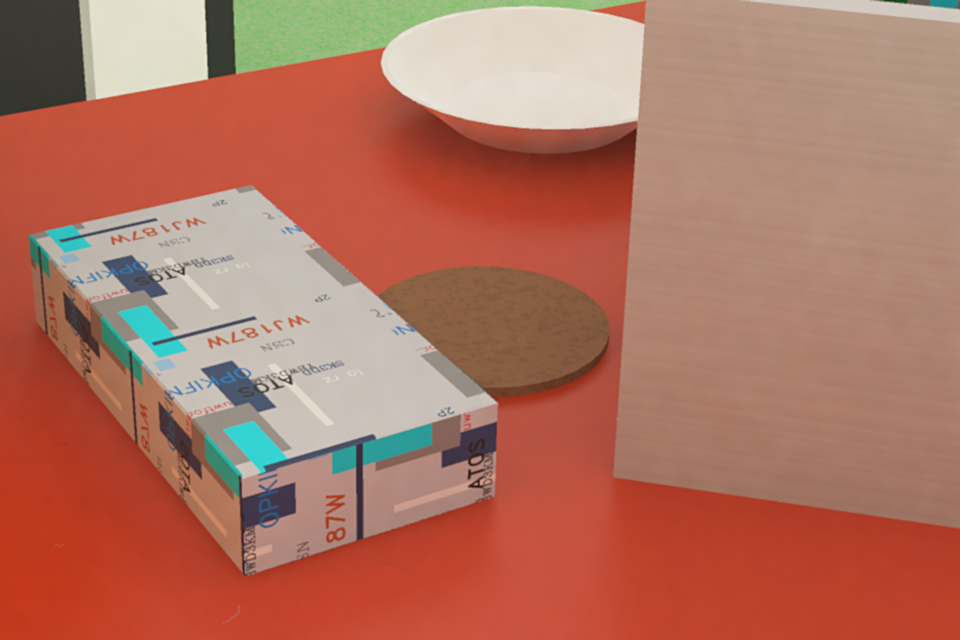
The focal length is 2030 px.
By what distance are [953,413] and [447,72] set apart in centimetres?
38.6

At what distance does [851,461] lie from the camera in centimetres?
65.1

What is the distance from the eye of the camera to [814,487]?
659mm

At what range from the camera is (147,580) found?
0.619 metres

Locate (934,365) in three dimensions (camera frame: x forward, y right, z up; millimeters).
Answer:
(628, 141, -14)

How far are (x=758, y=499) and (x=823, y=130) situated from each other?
0.435 ft

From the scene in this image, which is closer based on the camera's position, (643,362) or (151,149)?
(643,362)

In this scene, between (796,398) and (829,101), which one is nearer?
(829,101)

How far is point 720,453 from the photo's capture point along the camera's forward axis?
661 millimetres

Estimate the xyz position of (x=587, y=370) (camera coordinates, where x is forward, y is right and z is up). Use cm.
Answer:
(73.3, 3.9, -1.8)

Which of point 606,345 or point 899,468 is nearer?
point 899,468

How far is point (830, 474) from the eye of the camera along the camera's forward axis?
65.5 centimetres

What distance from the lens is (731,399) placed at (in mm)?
651

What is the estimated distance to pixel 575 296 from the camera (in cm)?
77.5

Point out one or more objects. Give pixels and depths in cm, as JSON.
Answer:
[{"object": "box", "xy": [262, 376], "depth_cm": 65.4}]

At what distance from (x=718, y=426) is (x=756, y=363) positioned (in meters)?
0.027

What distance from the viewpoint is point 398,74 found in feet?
3.012

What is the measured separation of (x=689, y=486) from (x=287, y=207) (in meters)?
0.251
